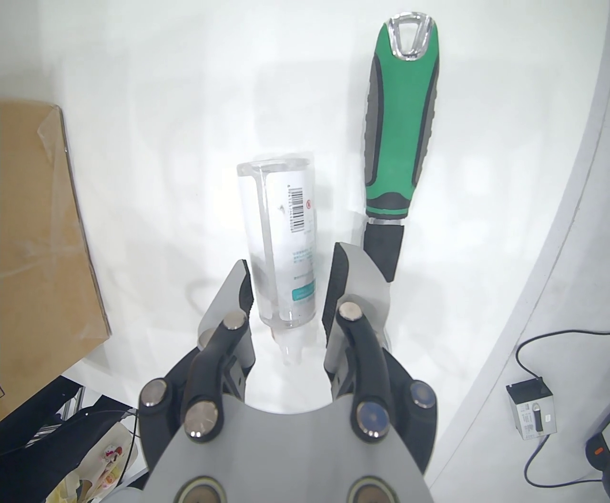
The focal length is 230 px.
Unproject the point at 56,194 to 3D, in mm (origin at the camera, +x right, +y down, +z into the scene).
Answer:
(-200, -49, 179)

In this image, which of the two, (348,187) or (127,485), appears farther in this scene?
(127,485)

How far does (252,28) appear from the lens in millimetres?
116

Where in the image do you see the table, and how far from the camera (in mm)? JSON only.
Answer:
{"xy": [167, 118], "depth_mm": 148}

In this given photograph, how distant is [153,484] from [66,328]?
0.809ft

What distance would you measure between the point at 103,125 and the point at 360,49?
0.18 meters

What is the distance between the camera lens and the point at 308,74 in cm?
11.9

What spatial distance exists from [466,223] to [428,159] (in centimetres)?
4.2

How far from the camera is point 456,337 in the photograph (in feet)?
0.51

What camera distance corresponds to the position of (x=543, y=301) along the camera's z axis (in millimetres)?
668

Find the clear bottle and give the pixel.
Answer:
[281, 229]

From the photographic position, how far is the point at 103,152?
0.17 meters

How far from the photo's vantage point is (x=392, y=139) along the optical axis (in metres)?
0.10

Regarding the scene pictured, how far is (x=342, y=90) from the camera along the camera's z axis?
0.387 feet

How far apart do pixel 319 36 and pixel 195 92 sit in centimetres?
8.0

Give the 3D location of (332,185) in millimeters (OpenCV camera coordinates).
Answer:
(20, -39, 138)

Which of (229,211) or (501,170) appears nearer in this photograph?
(501,170)

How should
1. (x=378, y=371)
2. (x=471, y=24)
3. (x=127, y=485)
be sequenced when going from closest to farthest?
(x=378, y=371)
(x=471, y=24)
(x=127, y=485)

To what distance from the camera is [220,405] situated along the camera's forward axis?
0.200 ft
